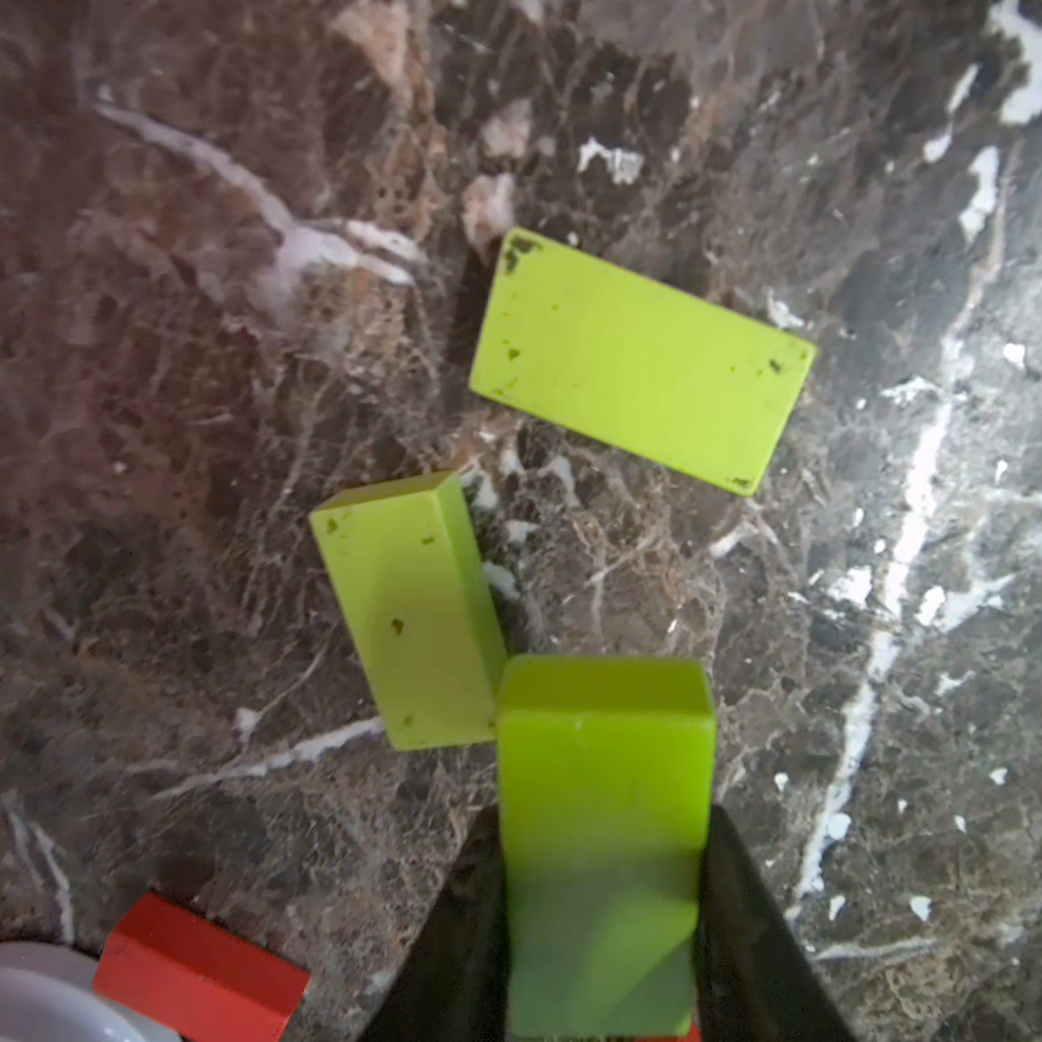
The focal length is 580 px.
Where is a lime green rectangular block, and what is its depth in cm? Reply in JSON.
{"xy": [605, 725], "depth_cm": 7.4}
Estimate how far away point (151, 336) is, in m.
0.133
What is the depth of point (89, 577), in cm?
15.5
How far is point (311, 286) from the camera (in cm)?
12.6
